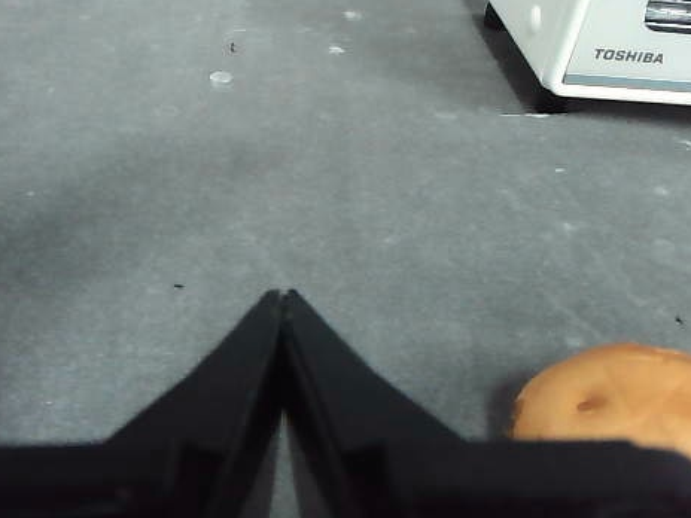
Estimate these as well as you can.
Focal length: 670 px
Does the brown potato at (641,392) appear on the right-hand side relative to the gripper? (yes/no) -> Yes
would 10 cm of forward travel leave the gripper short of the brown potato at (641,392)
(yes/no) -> No
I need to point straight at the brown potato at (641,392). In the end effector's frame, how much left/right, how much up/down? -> Right 10.4 cm; down 5.7 cm
